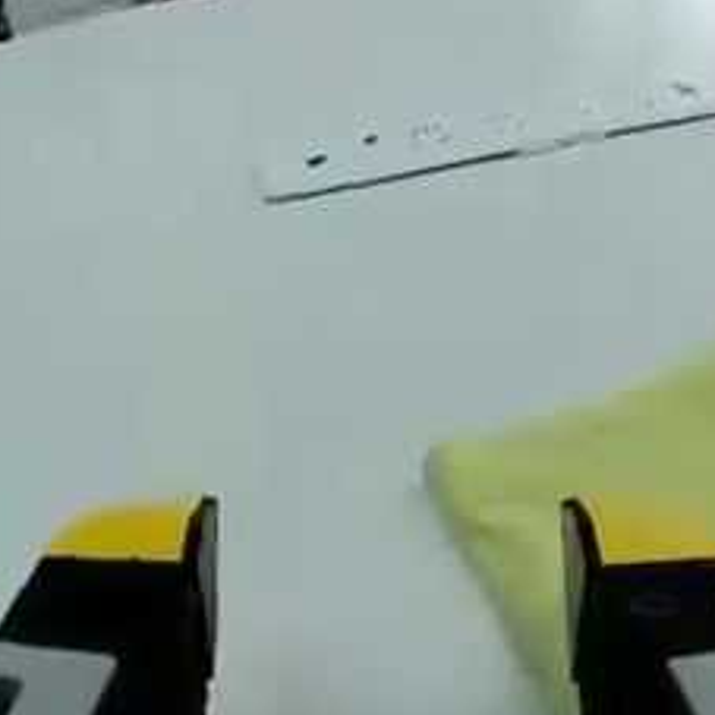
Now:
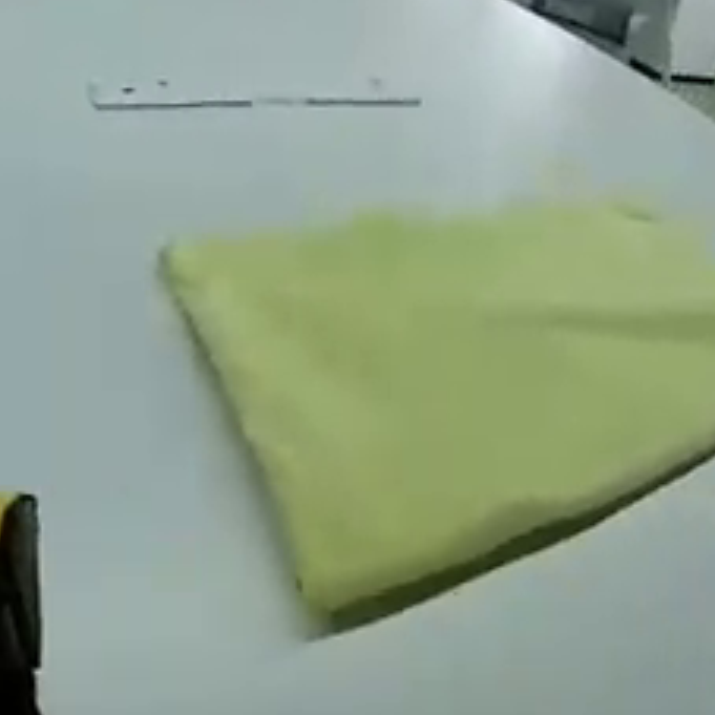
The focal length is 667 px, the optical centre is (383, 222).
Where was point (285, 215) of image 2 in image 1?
[687, 402]
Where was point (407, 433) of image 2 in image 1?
out of view
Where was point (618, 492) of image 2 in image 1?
out of view
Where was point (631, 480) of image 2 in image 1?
out of view
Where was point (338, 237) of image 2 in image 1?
out of view
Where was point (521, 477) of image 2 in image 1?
out of view
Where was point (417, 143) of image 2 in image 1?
out of view
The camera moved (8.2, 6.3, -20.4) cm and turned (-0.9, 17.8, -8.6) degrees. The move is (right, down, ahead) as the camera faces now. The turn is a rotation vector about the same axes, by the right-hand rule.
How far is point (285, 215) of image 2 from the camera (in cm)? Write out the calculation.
Same point in image 1: (687, 402)
Lens distortion: too large to triangulate
Depth by eye ≈ 39.9 cm
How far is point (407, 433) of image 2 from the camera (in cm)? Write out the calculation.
Same point in image 1: out of view, so can't triangulate
Depth by eye ≈ 27.2 cm
